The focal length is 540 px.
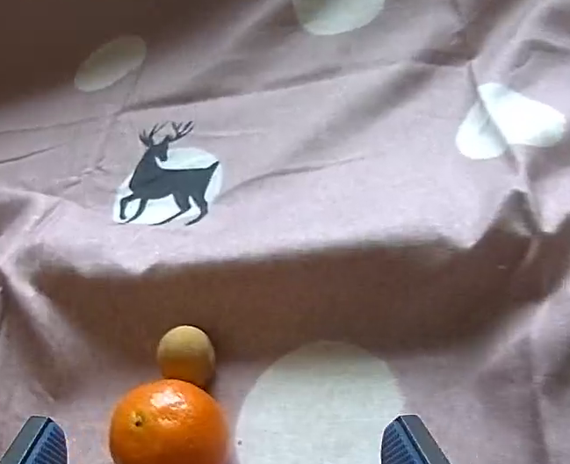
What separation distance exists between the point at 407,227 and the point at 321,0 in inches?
8.91

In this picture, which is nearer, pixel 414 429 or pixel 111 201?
pixel 414 429

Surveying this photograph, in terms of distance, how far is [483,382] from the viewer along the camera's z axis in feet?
0.632

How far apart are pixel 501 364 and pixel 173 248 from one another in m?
0.148

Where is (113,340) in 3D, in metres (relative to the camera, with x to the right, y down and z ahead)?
(-0.079, 0.050, 0.238)

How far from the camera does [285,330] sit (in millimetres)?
226

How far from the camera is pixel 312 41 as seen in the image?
0.359 metres

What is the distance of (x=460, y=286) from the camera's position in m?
0.207

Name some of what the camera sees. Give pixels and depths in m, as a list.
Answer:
- orange [168,439]: 0.171 m
- dusty pink cloth [407,171]: 0.268 m

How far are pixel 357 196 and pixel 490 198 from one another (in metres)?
0.068

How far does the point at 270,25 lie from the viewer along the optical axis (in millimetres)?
371

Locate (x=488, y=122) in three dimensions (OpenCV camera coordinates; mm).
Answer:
(105, -57, 262)

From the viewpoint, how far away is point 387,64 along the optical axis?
0.330 m

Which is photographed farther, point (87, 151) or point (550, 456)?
point (87, 151)

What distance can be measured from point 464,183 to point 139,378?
0.560 feet

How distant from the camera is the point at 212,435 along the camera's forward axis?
0.586 ft

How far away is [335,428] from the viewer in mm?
200

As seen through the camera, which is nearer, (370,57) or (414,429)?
(414,429)
